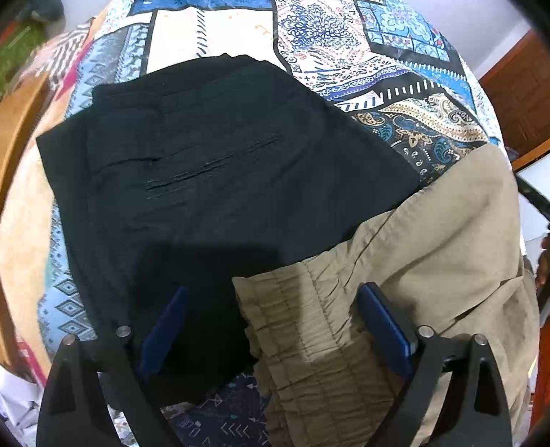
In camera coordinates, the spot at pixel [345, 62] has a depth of 21.8 centimetres.
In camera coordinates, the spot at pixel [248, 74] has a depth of 17.9 centimetres.
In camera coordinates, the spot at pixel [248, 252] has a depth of 13.0 centimetres.
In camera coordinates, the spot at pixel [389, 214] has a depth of 11.5 centimetres.
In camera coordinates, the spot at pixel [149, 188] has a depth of 13.1 centimetres.
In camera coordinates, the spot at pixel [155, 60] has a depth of 15.5 centimetres.
